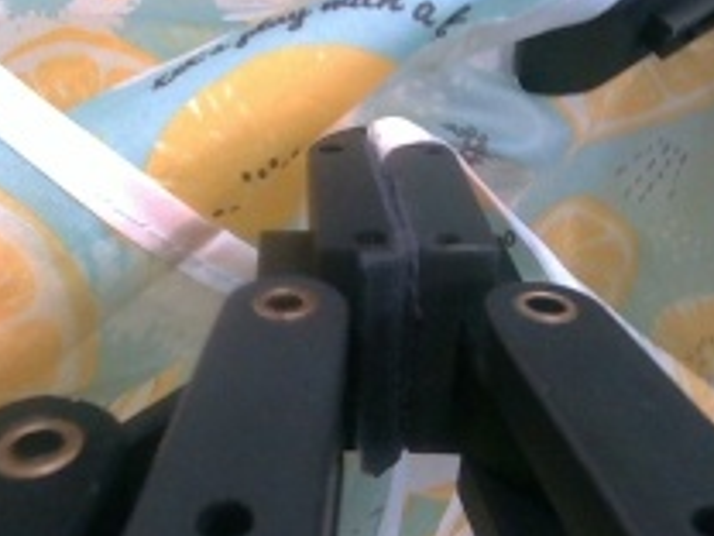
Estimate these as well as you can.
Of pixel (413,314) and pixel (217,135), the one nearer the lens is pixel (413,314).
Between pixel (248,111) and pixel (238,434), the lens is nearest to pixel (238,434).
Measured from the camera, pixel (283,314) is 0.078 m away.
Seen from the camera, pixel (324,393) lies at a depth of 0.068 m.
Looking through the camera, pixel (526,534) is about 0.076 m away.
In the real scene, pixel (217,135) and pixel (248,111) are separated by 0.006 m, point to point.
